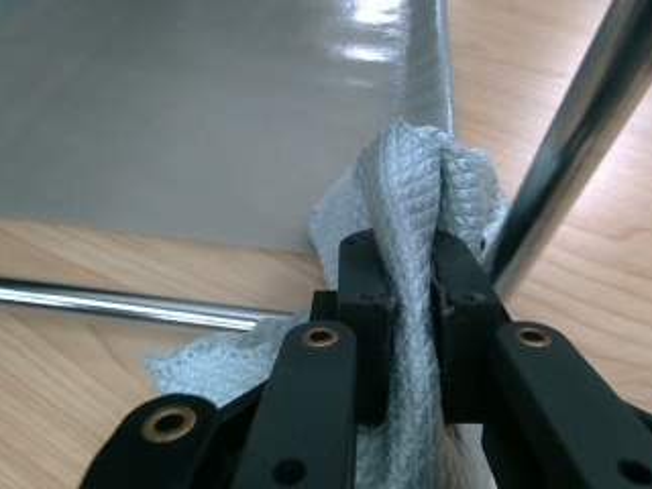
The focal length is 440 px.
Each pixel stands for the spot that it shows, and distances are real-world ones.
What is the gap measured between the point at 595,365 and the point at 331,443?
4.49 inches

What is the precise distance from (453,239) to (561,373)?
0.042 metres

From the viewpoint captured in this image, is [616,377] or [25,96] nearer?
[616,377]

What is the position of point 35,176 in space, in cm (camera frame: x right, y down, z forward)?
(-10.5, -2.5, 17.0)

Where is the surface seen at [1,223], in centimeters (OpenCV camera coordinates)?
(-10.8, -0.7, 15.6)

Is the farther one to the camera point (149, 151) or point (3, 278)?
point (149, 151)

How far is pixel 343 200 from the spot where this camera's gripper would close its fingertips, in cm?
2.3

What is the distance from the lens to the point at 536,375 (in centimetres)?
5.9

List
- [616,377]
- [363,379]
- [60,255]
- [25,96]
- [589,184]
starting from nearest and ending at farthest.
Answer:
[363,379], [616,377], [60,255], [589,184], [25,96]

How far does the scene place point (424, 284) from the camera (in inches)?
3.31

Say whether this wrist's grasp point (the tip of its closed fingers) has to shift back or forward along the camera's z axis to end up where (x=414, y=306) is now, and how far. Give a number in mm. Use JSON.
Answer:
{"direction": "back", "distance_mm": 30}

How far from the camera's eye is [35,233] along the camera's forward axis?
154 millimetres

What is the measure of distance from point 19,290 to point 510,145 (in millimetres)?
189

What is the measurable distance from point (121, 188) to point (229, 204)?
0.131 feet

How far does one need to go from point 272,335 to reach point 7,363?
0.246 feet

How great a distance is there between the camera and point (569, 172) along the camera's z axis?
0.286 feet

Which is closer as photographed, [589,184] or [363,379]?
[363,379]

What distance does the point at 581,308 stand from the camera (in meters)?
0.140

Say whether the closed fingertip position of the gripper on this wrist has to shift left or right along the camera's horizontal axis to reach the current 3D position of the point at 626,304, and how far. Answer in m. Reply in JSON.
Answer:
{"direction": "right", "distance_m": 0.083}

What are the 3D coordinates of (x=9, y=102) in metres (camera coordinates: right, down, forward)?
(-0.131, -0.059, 0.195)

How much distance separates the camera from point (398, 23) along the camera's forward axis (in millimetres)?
250

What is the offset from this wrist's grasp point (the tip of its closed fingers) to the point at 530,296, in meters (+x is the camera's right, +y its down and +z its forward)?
(0.050, 0.011, 0.032)

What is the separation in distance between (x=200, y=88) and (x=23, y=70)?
0.079 m

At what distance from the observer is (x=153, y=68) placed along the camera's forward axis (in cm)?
21.4

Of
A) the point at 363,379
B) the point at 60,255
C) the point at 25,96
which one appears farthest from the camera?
the point at 25,96

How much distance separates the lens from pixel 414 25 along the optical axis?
0.250 m

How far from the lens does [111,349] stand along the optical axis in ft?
0.426
